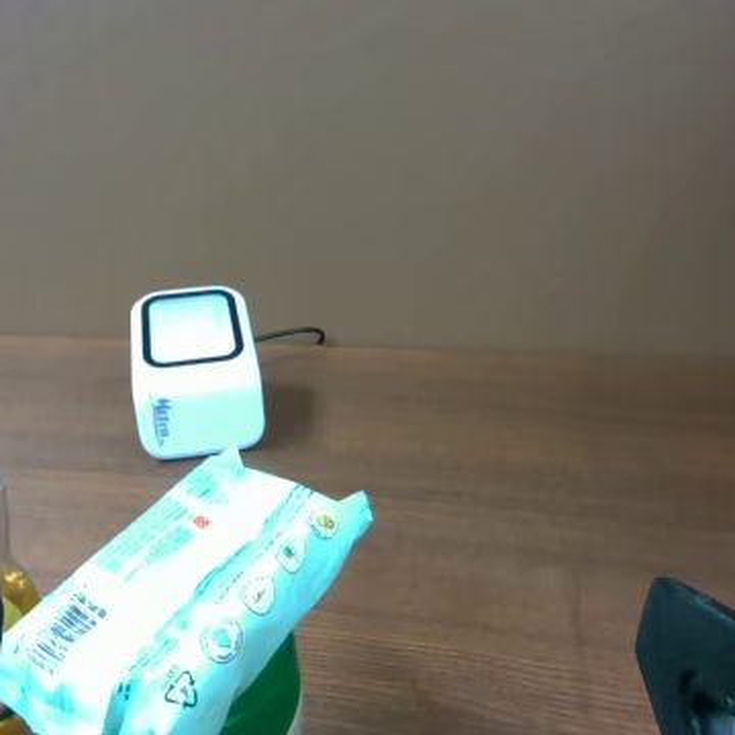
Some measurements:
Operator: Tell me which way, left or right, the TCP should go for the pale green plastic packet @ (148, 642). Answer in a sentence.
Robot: I'd say left.
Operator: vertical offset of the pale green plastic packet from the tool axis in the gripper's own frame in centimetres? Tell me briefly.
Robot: 7.6 centimetres down in the tool frame.
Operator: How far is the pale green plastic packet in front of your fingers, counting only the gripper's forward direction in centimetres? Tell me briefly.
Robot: 6.4 centimetres or so.
